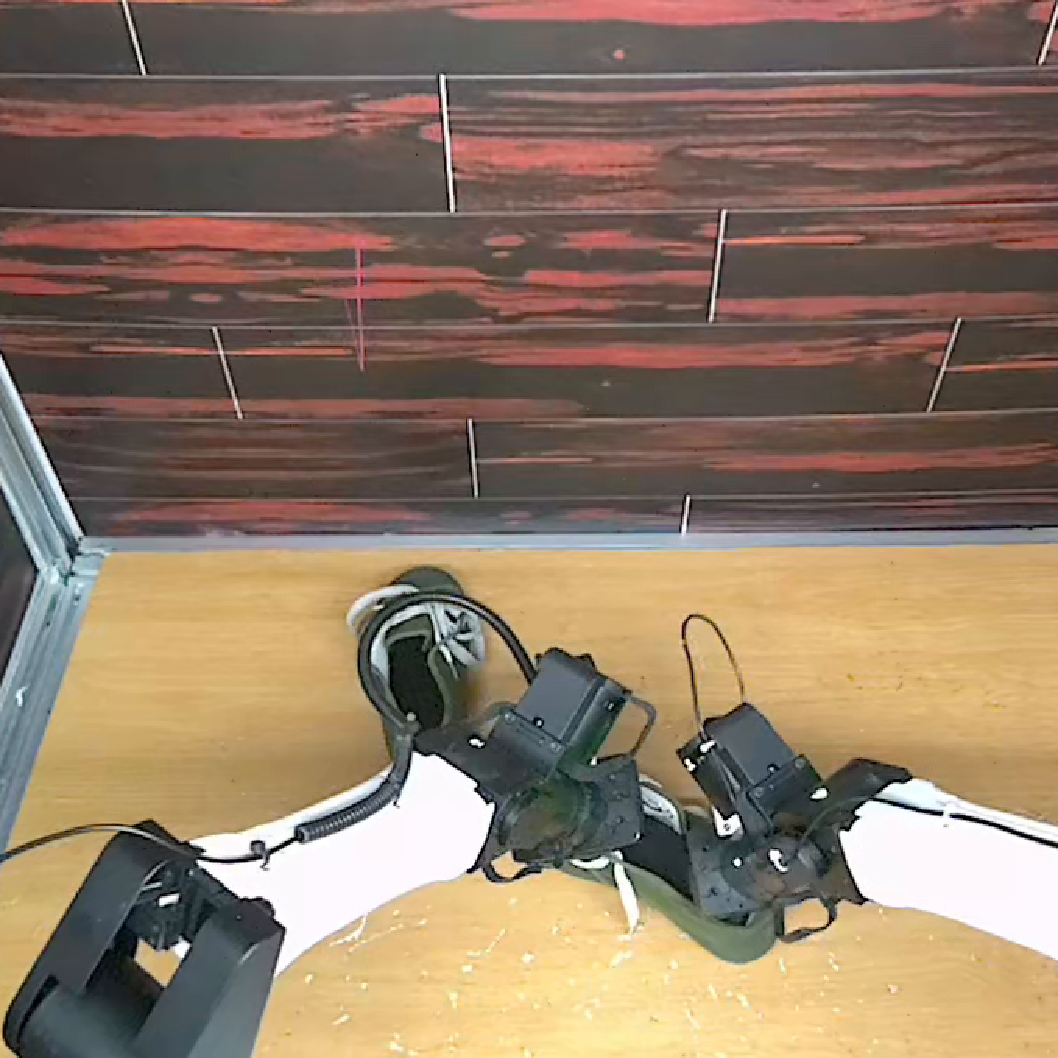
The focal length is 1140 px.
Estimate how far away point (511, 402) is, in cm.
111.1
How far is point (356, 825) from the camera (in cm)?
57.3
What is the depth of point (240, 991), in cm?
47.5
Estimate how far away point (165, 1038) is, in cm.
47.5
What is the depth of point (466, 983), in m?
0.92
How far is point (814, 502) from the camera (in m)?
1.21
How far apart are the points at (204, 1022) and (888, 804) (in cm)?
37.5
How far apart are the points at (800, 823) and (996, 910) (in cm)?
12.7
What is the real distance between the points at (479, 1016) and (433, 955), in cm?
6.3
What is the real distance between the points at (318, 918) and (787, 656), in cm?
69.4
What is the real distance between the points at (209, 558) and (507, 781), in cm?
68.6
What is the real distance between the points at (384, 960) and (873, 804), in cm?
45.6
